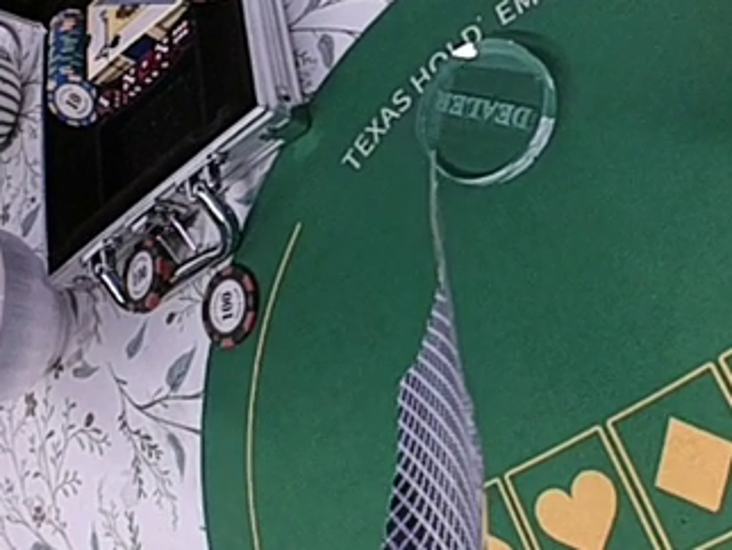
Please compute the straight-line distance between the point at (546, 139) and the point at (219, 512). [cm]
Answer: 23.7
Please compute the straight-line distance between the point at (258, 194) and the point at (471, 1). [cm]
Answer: 14.2
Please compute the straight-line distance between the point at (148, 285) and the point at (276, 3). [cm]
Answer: 16.4
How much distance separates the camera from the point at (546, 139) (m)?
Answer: 0.287
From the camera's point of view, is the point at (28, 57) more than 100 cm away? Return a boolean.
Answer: false
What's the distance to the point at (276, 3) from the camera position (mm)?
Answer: 394
